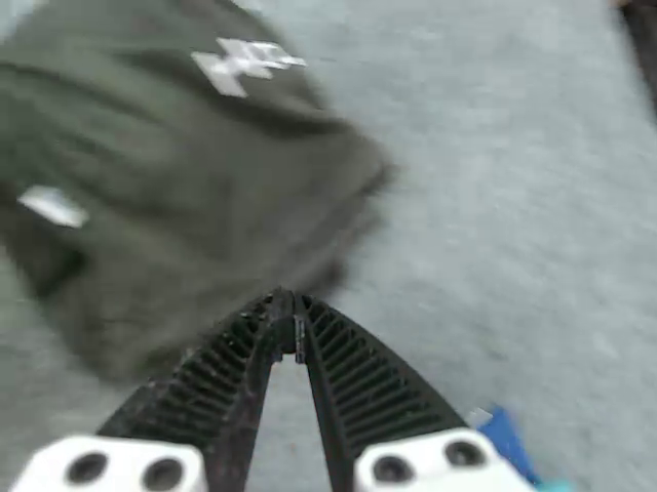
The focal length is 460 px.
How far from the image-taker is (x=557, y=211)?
0.955ft

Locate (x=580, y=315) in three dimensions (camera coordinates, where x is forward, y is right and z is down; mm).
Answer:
(294, 162, 45)

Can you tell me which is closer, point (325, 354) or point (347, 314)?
point (325, 354)

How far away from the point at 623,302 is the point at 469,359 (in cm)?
11.2

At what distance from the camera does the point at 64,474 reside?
6.9 cm

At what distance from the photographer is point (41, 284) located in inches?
9.12

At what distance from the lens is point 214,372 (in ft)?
0.32

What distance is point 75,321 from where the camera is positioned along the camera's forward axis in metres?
0.23

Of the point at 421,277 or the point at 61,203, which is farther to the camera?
the point at 421,277

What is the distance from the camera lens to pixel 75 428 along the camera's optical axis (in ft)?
0.78

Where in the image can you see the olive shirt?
(155, 204)

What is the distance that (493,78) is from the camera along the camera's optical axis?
0.923 ft

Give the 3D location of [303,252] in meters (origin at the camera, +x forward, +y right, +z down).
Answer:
(0.259, -0.011, 0.005)

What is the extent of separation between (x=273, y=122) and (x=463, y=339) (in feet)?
0.55

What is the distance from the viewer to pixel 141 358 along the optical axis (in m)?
0.24

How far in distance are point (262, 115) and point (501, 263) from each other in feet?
0.54

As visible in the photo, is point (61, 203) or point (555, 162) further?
point (555, 162)

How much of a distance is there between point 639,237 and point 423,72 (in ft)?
0.58
